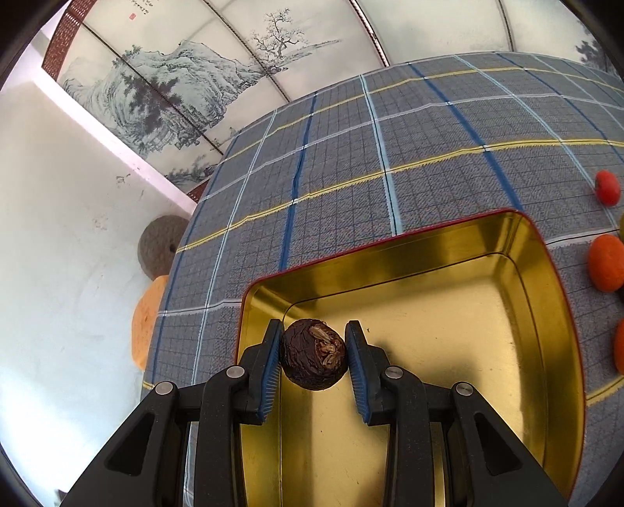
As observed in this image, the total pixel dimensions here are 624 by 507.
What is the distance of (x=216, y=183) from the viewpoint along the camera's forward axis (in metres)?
0.408

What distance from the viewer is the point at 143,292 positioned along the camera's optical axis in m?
1.203

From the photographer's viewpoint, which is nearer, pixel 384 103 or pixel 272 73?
pixel 384 103

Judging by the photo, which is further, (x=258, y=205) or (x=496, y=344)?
(x=258, y=205)

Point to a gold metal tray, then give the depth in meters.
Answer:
(468, 250), 0.123 meters

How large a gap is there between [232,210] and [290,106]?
11.64 inches

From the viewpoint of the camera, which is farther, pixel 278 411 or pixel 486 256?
pixel 278 411

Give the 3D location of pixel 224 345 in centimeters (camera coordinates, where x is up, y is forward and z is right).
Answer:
(-7.7, 20.7, -8.3)

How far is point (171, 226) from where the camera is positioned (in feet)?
4.376

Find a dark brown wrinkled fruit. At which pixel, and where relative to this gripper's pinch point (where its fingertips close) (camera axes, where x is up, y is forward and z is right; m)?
(313, 354), offset (-0.003, -0.035, 0.000)

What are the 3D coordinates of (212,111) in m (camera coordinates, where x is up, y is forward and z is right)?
(0.743, 0.923, -0.491)

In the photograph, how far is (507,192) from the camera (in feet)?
0.449

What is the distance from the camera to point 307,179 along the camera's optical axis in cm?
26.3

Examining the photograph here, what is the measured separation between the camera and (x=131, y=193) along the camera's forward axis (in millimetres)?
1172

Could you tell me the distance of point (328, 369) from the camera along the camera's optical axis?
0.306ft

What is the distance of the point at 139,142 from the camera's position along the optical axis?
3.360 feet

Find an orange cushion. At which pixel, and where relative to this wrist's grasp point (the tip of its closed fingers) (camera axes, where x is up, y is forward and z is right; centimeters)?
[146,320], offset (-15.6, 52.1, -55.9)

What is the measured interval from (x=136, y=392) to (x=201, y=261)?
4.621 ft

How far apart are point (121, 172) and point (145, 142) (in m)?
0.281

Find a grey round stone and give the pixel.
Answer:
(160, 246)

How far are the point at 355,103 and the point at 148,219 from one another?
4.897ft
